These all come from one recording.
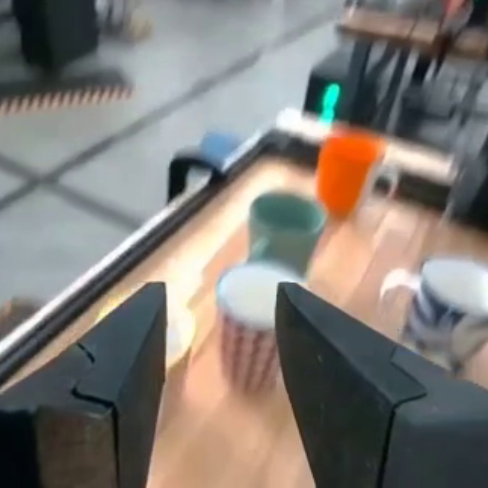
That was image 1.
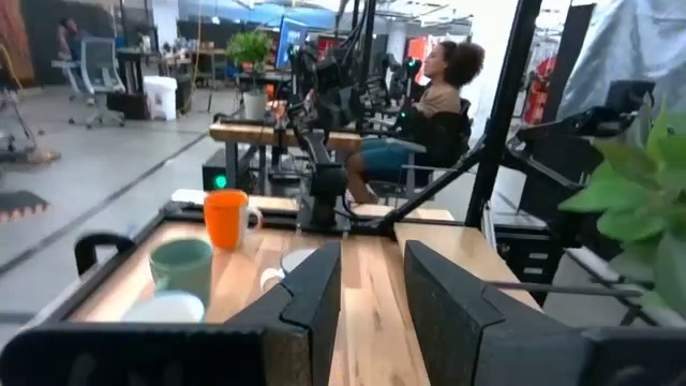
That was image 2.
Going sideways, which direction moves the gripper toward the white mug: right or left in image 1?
Right.

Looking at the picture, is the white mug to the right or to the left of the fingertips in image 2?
Left.

